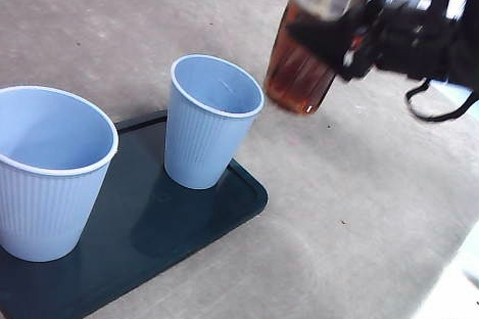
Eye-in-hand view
the cup at column 217, row 99 tip-to-tip length - 0.124 m.
real distance the cup at column 217, row 99 to the bottle at column 298, row 80 - 0.140 m.
the cup at column 217, row 99 est. width - 0.074 m.
the bottle at column 298, row 80 compared to the cup at column 217, row 99, nearer - The cup.
camera-to-tray at column 149, row 222 distance - 0.420 m.
